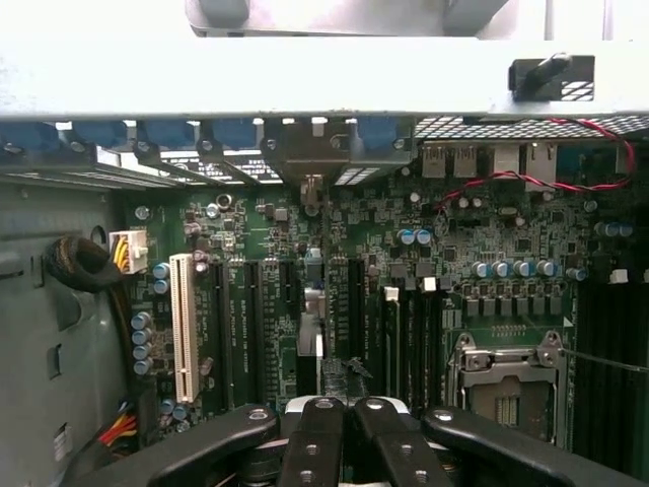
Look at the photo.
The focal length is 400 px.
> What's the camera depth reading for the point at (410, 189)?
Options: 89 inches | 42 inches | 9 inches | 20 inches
9 inches
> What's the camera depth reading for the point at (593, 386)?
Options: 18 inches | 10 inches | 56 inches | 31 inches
10 inches
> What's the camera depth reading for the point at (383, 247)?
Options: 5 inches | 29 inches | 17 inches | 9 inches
9 inches
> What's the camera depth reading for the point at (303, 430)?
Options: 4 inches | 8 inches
4 inches
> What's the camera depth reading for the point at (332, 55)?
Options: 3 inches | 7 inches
3 inches
